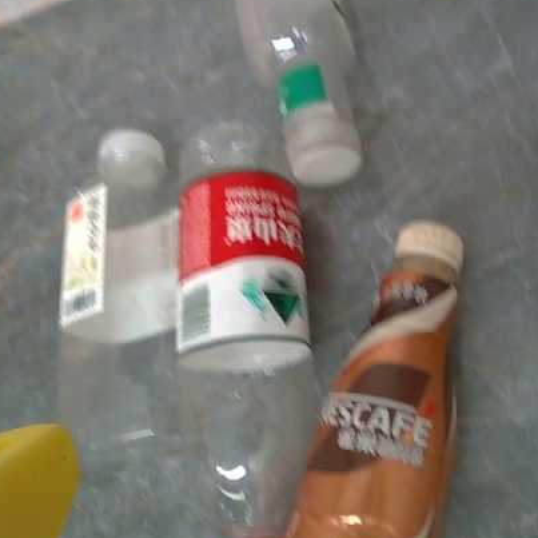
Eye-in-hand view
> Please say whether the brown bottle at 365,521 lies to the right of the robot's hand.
Yes
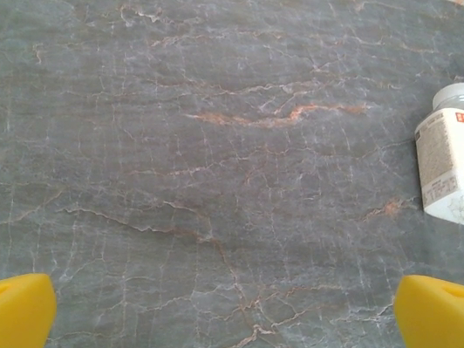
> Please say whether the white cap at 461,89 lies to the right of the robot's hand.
Yes
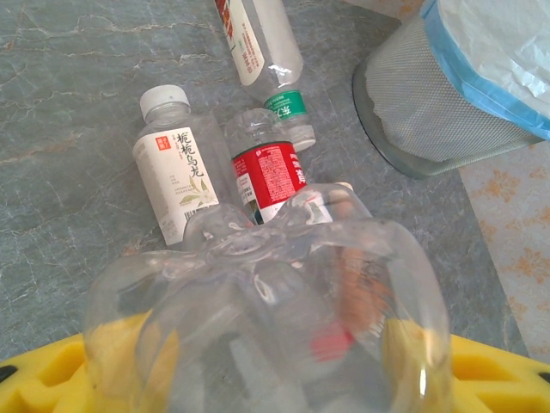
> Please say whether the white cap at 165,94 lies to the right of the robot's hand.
No
